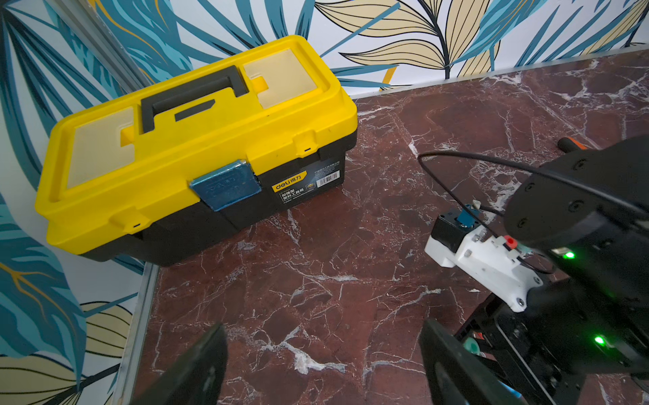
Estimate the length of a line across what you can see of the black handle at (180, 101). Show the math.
Physical size ≈ 12.6 cm
Edges: (141, 117), (241, 78)
Apparent size = √((241 - 141)² + (117 - 78)²) = 107 px
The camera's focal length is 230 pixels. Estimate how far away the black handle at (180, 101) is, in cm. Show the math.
Depth = focal length · physical size / apparent size = 230 · 12.6 / 107 = 27.1 cm
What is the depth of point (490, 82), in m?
0.508
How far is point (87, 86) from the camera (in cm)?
36.5
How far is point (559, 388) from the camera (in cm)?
15.8
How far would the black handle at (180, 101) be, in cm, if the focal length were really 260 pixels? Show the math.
Depth = focal length · physical size / apparent size = 260 · 12.6 / 107 = 30.6 cm
